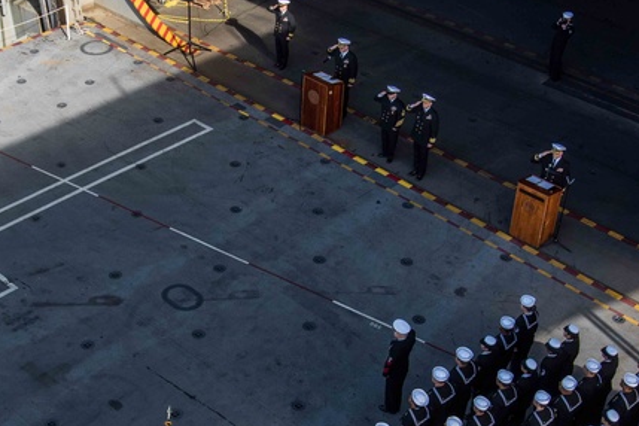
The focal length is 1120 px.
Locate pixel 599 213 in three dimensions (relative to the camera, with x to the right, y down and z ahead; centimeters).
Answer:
(466, 4, 1955)

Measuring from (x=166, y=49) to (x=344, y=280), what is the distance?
8.53 metres

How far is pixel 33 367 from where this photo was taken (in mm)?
15029

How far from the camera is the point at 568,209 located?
19612 millimetres

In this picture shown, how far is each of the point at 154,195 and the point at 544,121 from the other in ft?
26.1

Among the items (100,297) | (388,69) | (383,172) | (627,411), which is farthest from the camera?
(388,69)

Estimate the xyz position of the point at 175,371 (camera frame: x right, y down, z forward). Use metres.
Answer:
(-1.98, 2.18, 15.16)

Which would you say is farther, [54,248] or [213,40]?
[213,40]

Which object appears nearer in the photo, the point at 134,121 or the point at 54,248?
the point at 54,248

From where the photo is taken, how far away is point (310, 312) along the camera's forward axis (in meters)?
16.5

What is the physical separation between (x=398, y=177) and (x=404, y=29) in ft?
21.3

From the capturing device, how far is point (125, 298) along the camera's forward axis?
16431 millimetres

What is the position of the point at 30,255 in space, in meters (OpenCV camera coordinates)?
(-4.53, 0.65, 17.22)

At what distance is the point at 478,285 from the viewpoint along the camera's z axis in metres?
17.3

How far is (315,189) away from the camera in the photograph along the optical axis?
1931 cm

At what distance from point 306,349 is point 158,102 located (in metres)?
7.71

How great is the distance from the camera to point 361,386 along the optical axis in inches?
598

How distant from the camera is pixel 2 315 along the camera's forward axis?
15.9 metres

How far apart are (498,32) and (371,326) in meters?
11.2

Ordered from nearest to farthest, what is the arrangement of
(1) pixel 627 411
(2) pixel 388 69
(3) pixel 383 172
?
(1) pixel 627 411 < (3) pixel 383 172 < (2) pixel 388 69

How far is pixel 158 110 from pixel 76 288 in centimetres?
568

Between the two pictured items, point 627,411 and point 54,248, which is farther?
point 54,248

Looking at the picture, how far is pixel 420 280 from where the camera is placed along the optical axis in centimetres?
1732
